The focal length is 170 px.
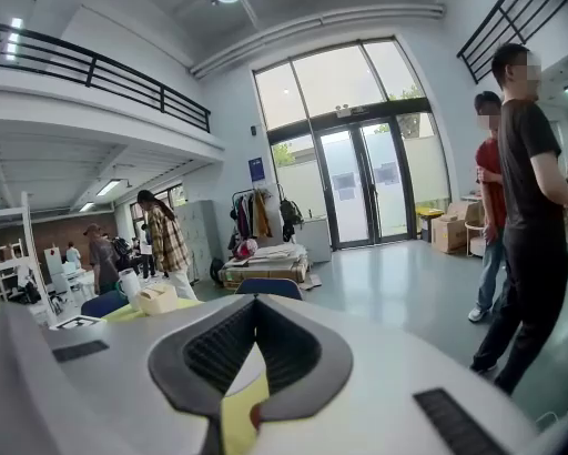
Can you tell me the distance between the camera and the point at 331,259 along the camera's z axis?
2977mm

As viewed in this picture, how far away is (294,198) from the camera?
3.410 meters

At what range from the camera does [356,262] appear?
2.639 metres

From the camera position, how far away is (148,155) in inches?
96.14

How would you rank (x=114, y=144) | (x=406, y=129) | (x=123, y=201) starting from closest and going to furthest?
1. (x=114, y=144)
2. (x=406, y=129)
3. (x=123, y=201)

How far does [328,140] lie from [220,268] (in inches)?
123.14

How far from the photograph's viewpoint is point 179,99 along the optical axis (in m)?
2.359

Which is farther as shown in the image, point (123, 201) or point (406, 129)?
point (123, 201)

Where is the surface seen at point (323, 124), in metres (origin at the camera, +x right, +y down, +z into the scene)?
(0.825, -1.997, 2.968)

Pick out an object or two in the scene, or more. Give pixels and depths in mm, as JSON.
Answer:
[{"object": "blue sign", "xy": [255, 170], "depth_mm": 3187}]

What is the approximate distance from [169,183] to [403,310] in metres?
5.399

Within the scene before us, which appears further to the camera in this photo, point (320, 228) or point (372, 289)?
point (320, 228)

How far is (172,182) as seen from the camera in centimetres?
388.4

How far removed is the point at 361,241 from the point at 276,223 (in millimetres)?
1696

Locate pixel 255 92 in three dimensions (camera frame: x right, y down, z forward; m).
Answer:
(-0.527, -2.897, 2.935)

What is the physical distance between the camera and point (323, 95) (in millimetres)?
2872

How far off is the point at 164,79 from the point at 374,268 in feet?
16.105

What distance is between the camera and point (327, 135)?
119.86 inches
